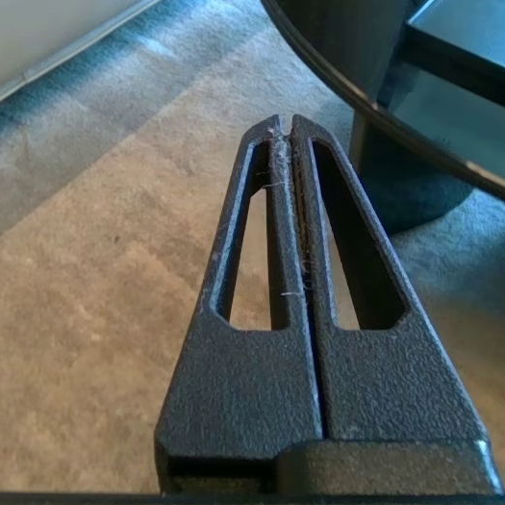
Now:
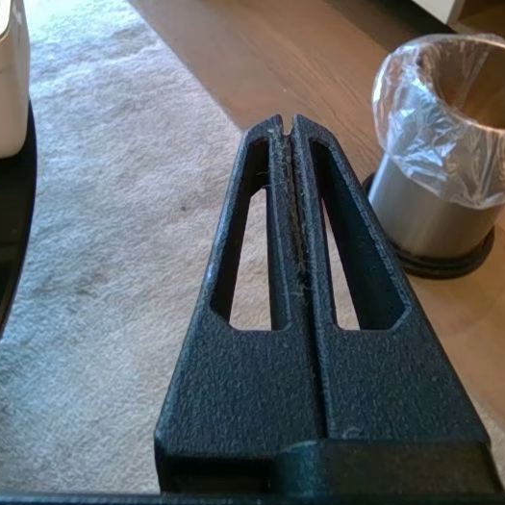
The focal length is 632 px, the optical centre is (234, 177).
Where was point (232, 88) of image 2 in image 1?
hidden
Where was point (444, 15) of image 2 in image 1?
out of view
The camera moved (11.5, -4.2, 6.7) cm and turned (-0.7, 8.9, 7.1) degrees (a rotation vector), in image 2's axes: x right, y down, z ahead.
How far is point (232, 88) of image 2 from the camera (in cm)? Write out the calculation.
Match in image 1: hidden, so can't triangulate
Estimated depth ≈ 128.4 cm
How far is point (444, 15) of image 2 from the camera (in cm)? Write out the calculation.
Match in image 1: out of view, so can't triangulate
Estimated depth ≈ 128.6 cm
